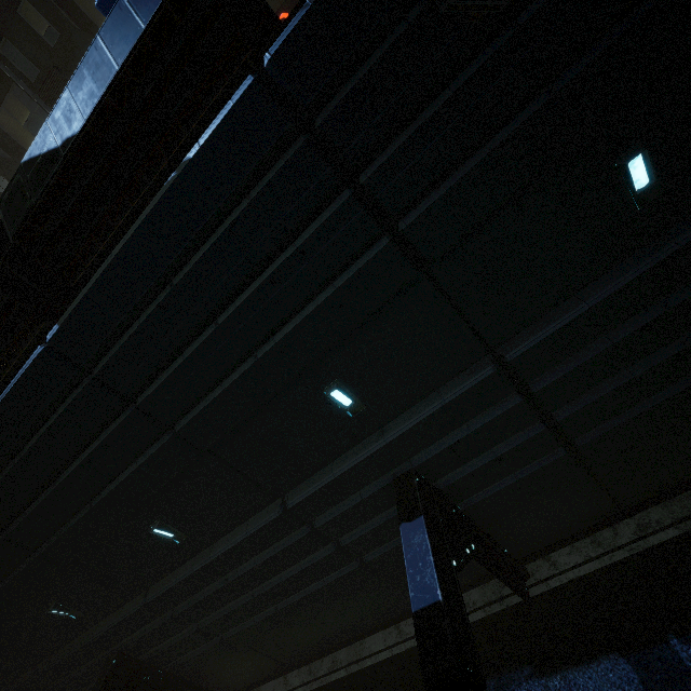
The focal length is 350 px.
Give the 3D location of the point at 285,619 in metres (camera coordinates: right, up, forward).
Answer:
(-1.81, -8.26, 10.43)

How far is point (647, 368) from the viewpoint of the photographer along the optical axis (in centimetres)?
650

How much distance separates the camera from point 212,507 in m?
8.55

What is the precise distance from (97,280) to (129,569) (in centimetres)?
859

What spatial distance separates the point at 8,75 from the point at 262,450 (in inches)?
638

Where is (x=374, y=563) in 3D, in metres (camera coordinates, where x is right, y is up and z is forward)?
(0.76, -5.78, 9.18)

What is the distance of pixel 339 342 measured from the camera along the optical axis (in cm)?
651

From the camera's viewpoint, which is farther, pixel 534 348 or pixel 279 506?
pixel 279 506

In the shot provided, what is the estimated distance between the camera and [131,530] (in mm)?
8953

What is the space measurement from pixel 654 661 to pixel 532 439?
4.59 metres

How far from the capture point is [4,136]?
14.6 metres

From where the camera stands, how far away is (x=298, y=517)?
862 cm

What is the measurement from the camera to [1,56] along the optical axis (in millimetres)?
12266

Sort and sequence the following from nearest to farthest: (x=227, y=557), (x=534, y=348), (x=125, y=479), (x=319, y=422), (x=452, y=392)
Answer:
(x=534, y=348), (x=452, y=392), (x=319, y=422), (x=125, y=479), (x=227, y=557)

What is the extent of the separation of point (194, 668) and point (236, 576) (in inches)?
227

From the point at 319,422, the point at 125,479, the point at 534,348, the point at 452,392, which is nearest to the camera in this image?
the point at 534,348

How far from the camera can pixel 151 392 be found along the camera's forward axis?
267 inches

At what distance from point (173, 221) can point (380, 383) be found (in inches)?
180

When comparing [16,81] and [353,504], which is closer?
[353,504]

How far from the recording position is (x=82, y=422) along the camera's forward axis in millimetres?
7113

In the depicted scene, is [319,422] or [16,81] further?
[16,81]

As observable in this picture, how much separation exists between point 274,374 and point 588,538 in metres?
8.89

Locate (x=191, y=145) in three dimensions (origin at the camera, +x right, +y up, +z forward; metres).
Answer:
(-2.34, 3.05, 5.26)
